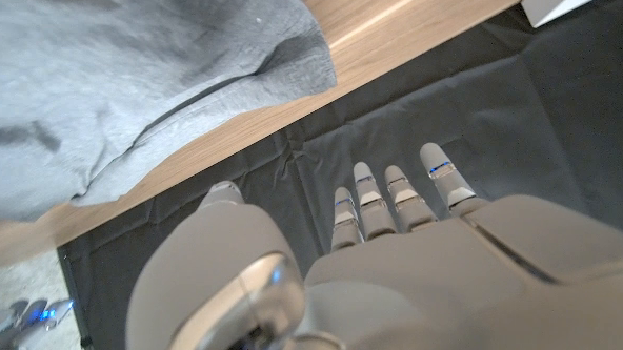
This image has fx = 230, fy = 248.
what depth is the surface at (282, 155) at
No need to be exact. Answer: About 48 cm.
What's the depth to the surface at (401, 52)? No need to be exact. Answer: About 37 cm.
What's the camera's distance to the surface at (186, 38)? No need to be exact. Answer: About 14 cm.
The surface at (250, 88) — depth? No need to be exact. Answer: About 22 cm.
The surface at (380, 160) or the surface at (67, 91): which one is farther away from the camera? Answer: The surface at (380, 160).
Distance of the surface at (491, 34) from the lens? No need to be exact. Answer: About 38 cm.
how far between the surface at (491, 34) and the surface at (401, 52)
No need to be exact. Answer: About 15 cm.
